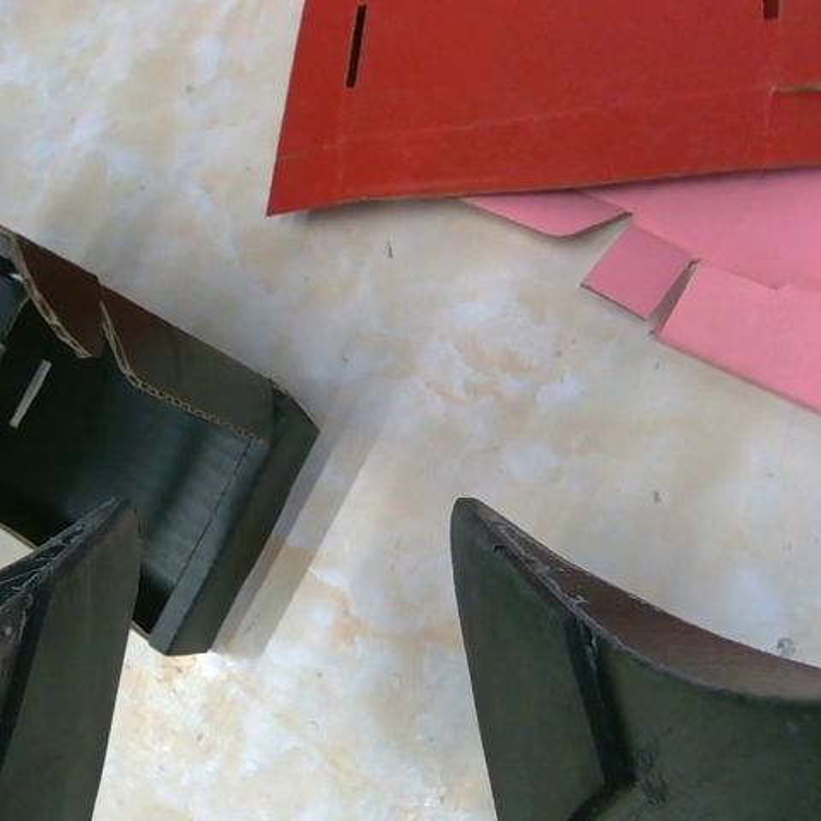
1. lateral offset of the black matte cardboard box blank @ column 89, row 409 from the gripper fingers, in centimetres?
left by 8.0 cm
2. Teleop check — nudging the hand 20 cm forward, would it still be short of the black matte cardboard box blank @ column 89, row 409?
no
